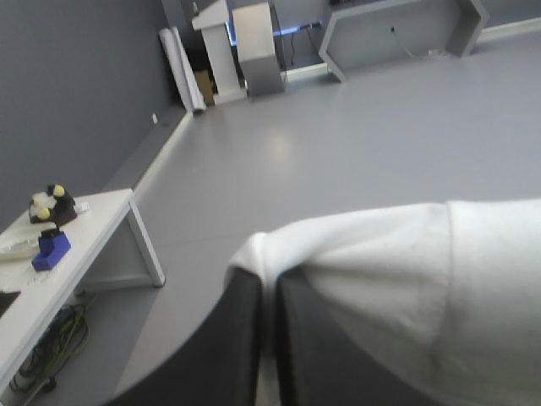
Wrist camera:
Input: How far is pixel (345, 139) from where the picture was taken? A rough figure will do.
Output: about 368 centimetres
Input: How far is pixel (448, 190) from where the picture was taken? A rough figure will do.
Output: about 254 centimetres
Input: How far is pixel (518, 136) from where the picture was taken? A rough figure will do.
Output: about 290 centimetres
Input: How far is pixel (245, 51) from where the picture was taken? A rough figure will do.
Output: about 531 centimetres
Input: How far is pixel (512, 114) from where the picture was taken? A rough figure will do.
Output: about 323 centimetres
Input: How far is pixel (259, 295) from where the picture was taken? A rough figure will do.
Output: about 10 centimetres
